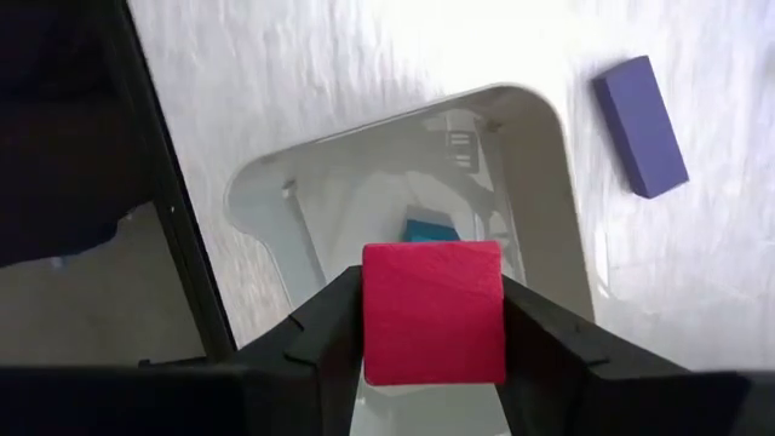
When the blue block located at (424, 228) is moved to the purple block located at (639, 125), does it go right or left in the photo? right
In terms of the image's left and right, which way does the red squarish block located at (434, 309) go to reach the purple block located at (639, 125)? right
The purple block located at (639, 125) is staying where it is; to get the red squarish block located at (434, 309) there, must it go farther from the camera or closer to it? farther
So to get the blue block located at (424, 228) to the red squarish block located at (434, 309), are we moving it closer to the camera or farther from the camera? closer
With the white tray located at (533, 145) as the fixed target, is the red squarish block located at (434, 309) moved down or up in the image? up
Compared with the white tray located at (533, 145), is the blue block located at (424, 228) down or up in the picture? down
